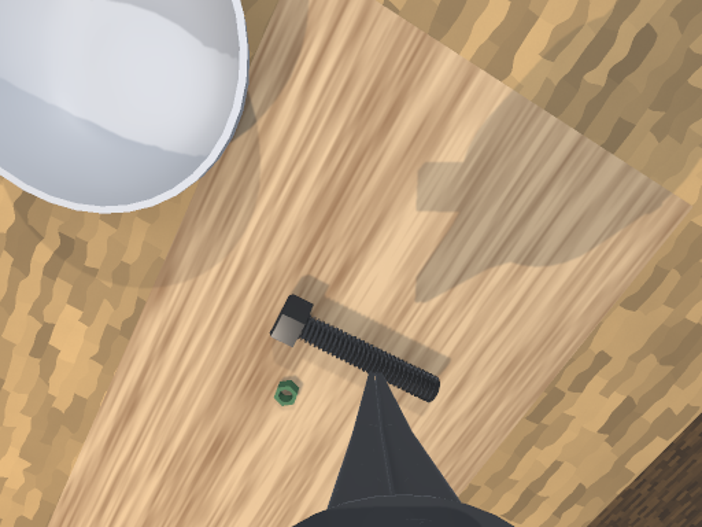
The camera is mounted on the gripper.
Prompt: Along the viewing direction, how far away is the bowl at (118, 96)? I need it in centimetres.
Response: 18

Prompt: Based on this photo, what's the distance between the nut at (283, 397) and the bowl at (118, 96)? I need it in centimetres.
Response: 19

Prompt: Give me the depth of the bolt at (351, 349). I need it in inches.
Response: 8

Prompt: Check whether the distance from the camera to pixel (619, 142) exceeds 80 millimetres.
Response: yep

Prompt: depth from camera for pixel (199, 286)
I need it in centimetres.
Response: 20

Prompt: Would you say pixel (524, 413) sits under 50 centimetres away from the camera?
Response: yep

